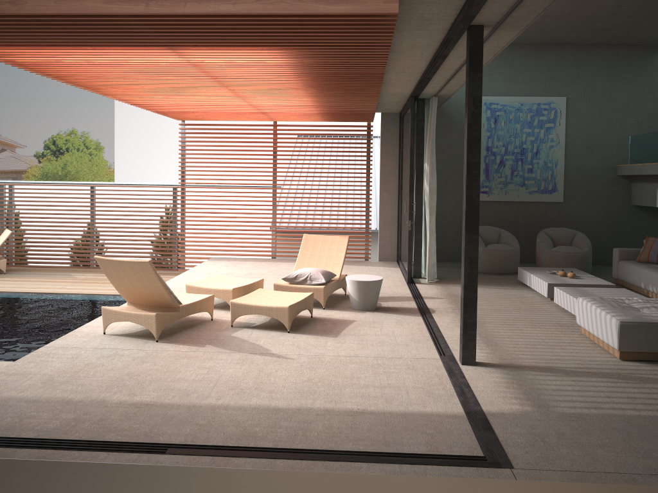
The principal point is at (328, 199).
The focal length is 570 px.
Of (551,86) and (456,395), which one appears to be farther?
(551,86)

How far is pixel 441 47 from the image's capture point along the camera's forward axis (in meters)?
5.59

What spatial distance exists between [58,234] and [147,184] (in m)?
8.93

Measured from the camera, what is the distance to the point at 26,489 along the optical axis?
50.3 inches

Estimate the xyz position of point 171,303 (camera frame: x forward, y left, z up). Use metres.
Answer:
(5.85, 1.62, -1.08)

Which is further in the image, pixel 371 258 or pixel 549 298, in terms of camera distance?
pixel 371 258

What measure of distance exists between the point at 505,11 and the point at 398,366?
3.09 metres

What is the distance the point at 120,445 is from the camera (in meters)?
3.40

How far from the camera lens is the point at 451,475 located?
3.10 m

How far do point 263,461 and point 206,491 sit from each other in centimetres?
211

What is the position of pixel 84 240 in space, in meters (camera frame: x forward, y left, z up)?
(12.46, 5.36, -0.91)

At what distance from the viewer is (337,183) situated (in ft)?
54.7

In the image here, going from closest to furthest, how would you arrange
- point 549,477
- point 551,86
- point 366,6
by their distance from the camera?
point 549,477
point 366,6
point 551,86

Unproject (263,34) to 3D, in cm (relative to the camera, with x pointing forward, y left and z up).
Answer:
(462, 53, 134)

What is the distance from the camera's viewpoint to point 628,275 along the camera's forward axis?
8.57 m

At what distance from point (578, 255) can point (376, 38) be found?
6671 millimetres

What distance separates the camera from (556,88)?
36.4 ft

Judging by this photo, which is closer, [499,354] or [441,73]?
[499,354]

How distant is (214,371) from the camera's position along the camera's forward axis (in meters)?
4.77

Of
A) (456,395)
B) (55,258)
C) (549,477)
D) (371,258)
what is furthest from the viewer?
(371,258)

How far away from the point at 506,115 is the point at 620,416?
8006 mm

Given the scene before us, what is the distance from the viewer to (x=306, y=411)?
3.97m

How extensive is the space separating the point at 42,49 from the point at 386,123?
7173mm
